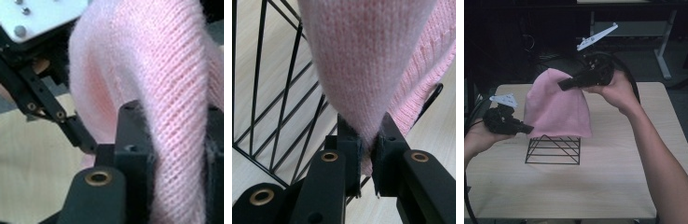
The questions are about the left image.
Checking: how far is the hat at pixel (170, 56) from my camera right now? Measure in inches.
3.3 in.

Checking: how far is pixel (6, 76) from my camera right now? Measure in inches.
9.4 in.

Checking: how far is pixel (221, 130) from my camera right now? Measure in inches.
3.4 in.

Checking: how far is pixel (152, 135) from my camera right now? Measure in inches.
3.3 in.

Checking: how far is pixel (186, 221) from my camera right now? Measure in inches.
3.1 in.

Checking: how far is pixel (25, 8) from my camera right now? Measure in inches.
7.5 in.

